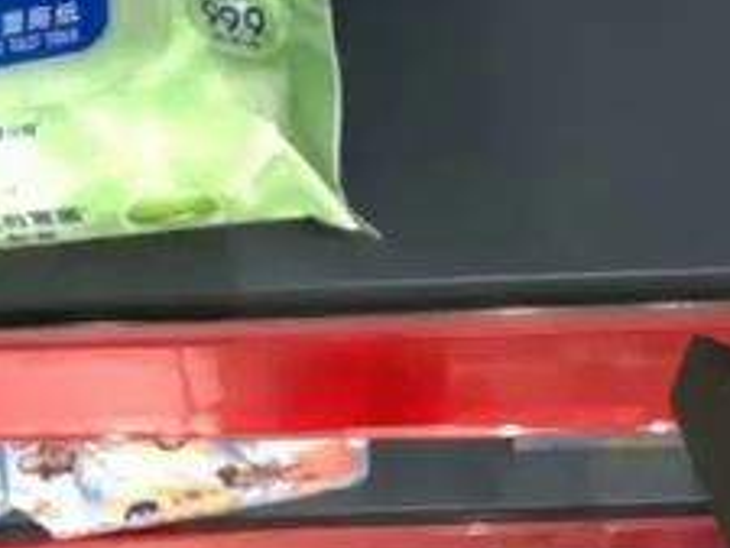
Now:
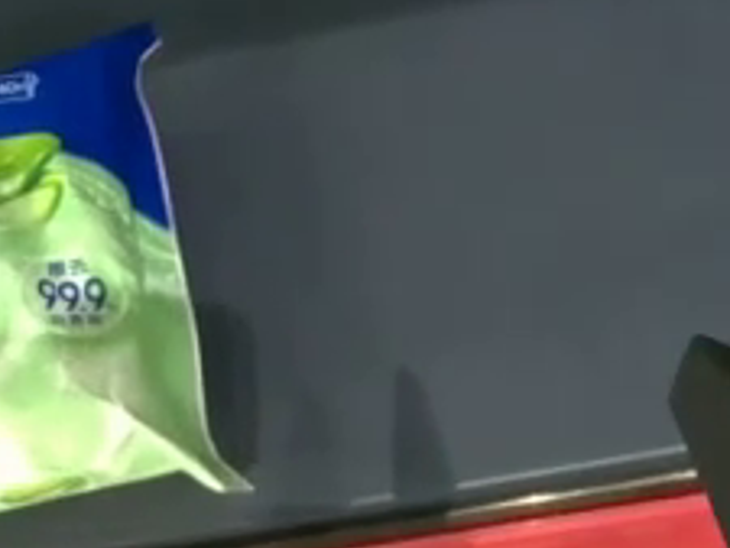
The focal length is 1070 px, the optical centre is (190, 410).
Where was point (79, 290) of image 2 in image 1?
[239, 15]
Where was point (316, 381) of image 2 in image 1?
[440, 157]
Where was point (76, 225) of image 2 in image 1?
out of view
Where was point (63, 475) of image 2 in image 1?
[199, 194]
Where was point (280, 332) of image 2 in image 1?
[410, 106]
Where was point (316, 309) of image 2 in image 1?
[448, 89]
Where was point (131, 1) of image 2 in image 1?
out of view
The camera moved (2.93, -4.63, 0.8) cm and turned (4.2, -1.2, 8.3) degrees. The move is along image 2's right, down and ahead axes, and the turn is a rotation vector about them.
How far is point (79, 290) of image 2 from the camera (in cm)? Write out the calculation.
In image 1: (239, 15)
Lens distortion: small
Corrected for the turn = (239, 15) rotated by (-4.2, 1.2, -8.3) degrees = (209, 97)
Disparity in y = 97 - 290 = -193 px
Pixels from centre = 97 - 410 = -313 px
Depth = (focal length · move down - pixels from centre · move ahead) / disparity = (1070 · (-4.63) - (-313) · 0.8) / (-193) = (-4954.1 - (-250.4)) / (-193) = -4703.7 / (-193) = 24.4 cm
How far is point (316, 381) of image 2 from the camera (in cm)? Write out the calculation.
In image 1: (440, 157)
Lens distortion: small
Corrected for the turn = (440, 157) rotated by (-4.2, 1.2, -8.3) degrees = (426, 203)
Disparity in y = 203 - 381 = -178 px
Pixels from centre = 203 - 410 = -207 px
Depth = (focal length · move down - pixels from centre · move ahead) / disparity = (1070 · (-4.63) - (-207) · 0.8) / (-178) = (-4954.1 - (-165.6)) / (-178) = -4788.5 / (-178) = 26.9 cm
